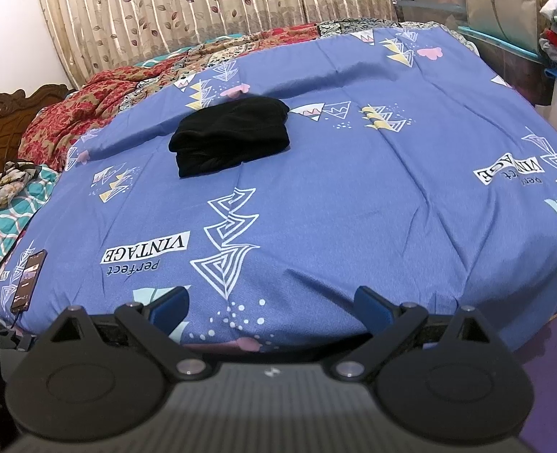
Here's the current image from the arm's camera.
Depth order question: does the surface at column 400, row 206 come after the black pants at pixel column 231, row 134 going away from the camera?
Nope

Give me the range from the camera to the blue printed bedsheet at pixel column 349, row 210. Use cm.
32.0 centimetres

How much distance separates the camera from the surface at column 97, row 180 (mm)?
627 millimetres

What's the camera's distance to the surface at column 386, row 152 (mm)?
385 millimetres

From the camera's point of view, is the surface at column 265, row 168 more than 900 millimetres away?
Nope

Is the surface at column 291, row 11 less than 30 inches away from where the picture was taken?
Nope

